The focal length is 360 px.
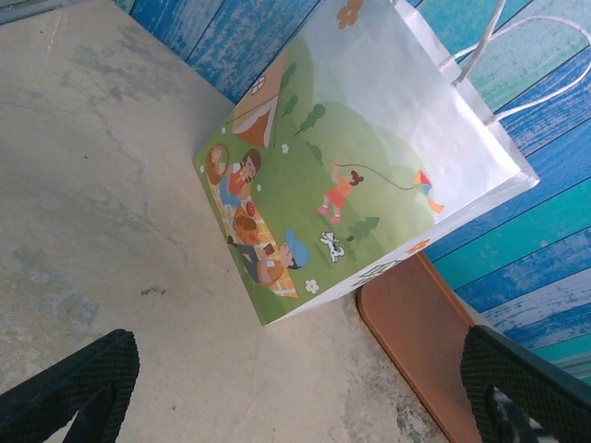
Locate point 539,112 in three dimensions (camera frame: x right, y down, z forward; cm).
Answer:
(34.4, -15.6, 50.6)

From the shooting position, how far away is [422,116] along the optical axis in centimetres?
23.3

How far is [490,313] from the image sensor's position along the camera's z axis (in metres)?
0.773

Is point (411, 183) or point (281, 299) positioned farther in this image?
point (281, 299)

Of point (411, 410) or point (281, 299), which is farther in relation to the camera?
point (411, 410)

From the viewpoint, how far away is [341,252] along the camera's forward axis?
0.301 metres

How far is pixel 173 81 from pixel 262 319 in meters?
0.332

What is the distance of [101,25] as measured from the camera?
44.0cm

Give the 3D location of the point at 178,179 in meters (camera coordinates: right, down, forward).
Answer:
(-0.130, -0.047, 0.395)

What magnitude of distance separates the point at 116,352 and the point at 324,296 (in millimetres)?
268

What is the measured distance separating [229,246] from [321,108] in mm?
185

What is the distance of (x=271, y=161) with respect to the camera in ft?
1.071

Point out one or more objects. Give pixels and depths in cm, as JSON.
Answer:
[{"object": "brown tray", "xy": [416, 341], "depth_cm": 53.0}, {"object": "paper bag", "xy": [370, 157], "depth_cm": 26.2}]

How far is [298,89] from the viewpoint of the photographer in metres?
0.300

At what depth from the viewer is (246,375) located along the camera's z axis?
1.071ft

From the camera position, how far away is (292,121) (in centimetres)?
30.5

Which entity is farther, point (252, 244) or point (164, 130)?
point (164, 130)

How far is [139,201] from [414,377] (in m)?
0.404
